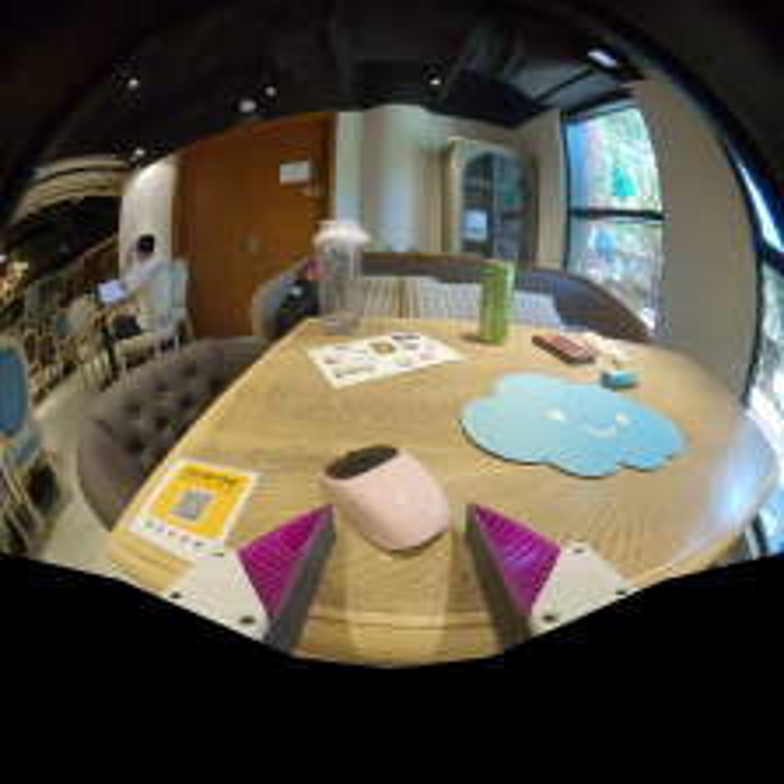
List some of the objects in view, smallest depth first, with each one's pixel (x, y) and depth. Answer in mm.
1. pink computer mouse: [383, 491]; 191 mm
2. yellow QR code card: [194, 509]; 194 mm
3. blue cloud-shaped mat: [526, 418]; 317 mm
4. white sticker sheet: [355, 362]; 455 mm
5. clear plastic bottle: [337, 243]; 481 mm
6. green can: [498, 278]; 484 mm
7. glass display cabinet: [488, 187]; 2208 mm
8. brown wooden door: [236, 225]; 2515 mm

